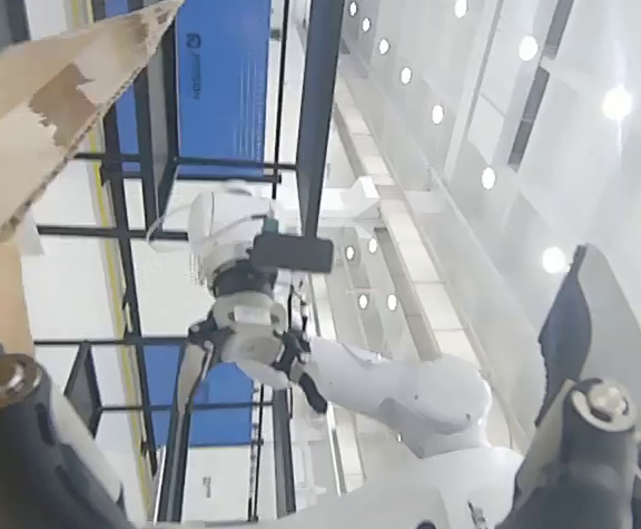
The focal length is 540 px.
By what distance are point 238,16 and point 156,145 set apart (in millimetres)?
1985

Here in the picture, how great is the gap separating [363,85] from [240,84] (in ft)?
16.38

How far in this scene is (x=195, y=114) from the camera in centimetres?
302.9

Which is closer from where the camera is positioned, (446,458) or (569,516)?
(569,516)

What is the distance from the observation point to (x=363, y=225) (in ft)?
22.79

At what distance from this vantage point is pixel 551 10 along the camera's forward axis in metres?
5.07

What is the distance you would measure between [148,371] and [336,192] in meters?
3.80

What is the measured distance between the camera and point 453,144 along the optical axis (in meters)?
6.40

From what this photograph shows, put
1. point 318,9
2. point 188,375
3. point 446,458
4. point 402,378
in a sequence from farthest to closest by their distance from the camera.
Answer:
point 318,9 > point 402,378 > point 446,458 > point 188,375

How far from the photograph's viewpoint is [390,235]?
694.8 cm

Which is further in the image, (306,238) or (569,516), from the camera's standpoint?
(306,238)

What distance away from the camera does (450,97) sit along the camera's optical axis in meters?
6.40

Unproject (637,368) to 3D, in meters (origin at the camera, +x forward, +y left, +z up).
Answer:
(0.094, -0.056, -0.018)

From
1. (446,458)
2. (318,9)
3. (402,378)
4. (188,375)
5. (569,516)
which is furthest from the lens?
(318,9)

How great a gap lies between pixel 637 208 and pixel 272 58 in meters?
3.67

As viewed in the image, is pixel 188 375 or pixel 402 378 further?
pixel 402 378

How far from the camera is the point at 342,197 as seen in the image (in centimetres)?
684.3

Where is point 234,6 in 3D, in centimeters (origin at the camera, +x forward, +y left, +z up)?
(267.4, 44.9, 134.2)

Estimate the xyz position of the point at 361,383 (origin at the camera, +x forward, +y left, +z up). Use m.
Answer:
(0.721, -0.054, -0.158)

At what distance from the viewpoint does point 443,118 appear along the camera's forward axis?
6522mm

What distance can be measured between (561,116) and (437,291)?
2.44 m

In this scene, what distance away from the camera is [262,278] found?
53.3 cm

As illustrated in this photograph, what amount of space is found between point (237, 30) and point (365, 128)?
4.98 metres
